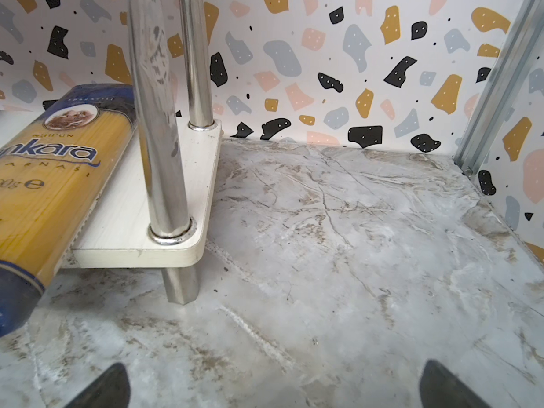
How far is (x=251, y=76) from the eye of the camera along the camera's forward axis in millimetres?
449

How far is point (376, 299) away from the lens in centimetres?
24.5

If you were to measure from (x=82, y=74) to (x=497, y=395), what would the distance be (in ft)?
1.97

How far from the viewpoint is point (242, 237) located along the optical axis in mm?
291

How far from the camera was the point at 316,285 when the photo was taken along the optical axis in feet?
0.82

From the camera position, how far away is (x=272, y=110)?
475mm

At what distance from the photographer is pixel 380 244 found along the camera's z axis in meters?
0.29

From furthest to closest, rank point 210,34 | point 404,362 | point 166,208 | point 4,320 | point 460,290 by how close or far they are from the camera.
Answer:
point 210,34 → point 460,290 → point 404,362 → point 166,208 → point 4,320

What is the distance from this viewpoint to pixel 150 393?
18.1 centimetres

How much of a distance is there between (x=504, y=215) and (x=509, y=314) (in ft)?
0.77

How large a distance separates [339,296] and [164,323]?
138mm

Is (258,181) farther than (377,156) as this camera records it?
No

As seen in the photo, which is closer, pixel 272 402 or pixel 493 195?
pixel 272 402

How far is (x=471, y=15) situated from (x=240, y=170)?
36.0cm

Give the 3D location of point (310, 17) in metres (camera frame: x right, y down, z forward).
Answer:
(0.052, -0.235, 0.405)

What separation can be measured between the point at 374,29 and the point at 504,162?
0.849 feet

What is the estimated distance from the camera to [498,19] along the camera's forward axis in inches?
15.40

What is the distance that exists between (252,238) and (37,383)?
0.588ft

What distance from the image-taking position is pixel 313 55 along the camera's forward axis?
429 mm

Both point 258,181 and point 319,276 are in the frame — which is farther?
point 258,181

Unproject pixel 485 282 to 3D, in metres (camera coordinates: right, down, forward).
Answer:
(0.194, 0.067, 0.265)

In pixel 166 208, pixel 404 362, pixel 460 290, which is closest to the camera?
pixel 166 208

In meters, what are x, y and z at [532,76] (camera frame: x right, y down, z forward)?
(0.346, -0.157, 0.391)
